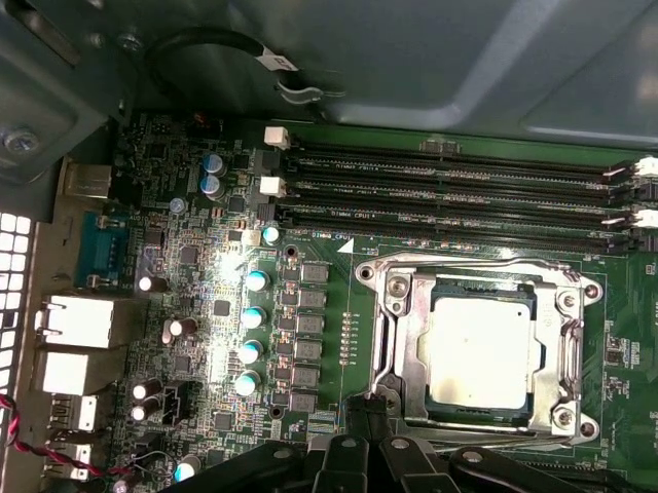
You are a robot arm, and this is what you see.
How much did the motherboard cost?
The photo can't tell.

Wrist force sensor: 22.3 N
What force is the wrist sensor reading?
22.3 N

what is the distance from camera to the point located at (482, 275) minus the distance to the point at (334, 439)
Roughly is fine.
6 cm

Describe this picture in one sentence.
A robot's dark gripper reaches toward a processor socket on a green computer motherboard, with long black memory slots above it and ports along the left side.

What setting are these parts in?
They are on a green circuit board inside a metal computer case.

